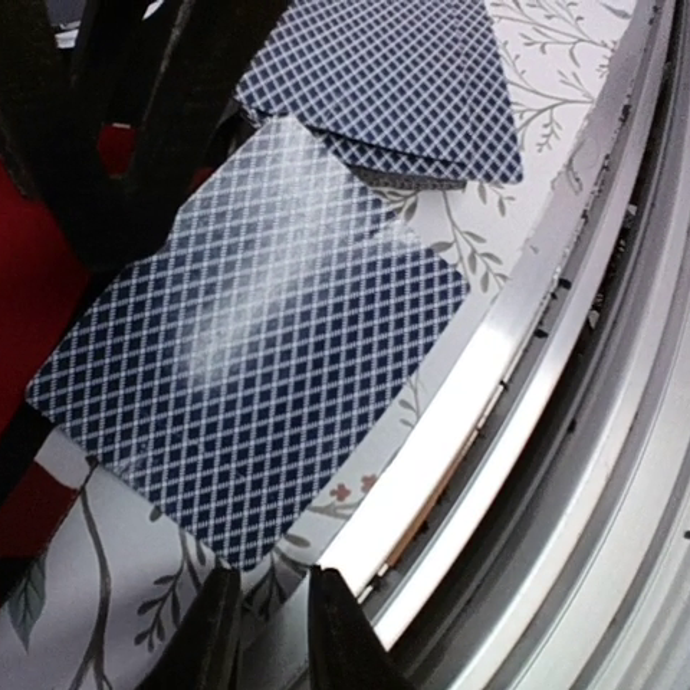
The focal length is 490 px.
**Question:** Sighting down the gripper, is the grey-blue-backed card seen at x=240, y=358 within 2 cm of that line?
**Answer:** No.

